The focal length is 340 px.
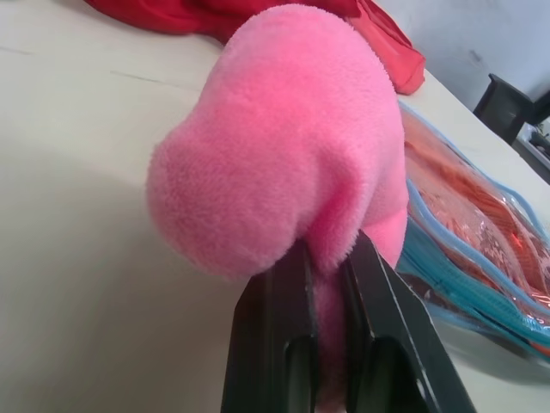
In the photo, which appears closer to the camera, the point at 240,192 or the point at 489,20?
the point at 240,192

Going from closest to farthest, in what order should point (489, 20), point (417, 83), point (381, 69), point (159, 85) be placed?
point (381, 69) < point (159, 85) < point (417, 83) < point (489, 20)

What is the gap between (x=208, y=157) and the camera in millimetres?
58

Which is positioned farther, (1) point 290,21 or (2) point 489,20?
(2) point 489,20

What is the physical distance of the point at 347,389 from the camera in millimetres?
64

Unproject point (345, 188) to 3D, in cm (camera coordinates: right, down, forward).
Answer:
(1.3, -0.4, 6.4)

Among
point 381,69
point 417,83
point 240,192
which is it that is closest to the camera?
point 240,192

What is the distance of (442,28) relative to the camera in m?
0.855

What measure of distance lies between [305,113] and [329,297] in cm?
3.5

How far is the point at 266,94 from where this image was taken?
2.49 inches

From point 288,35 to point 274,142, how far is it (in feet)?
0.092

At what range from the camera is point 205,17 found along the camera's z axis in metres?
0.269

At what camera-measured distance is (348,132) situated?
65mm

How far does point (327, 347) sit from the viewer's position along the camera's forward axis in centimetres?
6.4

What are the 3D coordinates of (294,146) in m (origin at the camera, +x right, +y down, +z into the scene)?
(0.004, -0.011, 0.061)

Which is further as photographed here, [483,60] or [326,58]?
[483,60]

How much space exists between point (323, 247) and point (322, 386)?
0.026 metres

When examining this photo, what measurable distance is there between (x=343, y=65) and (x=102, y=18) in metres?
0.225

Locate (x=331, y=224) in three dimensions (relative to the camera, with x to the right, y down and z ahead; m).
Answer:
(0.011, 0.003, 0.064)

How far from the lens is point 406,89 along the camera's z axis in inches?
18.77

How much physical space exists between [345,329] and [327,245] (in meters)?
0.016

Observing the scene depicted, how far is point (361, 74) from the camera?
0.073m

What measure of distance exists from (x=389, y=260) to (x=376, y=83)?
2.05 inches
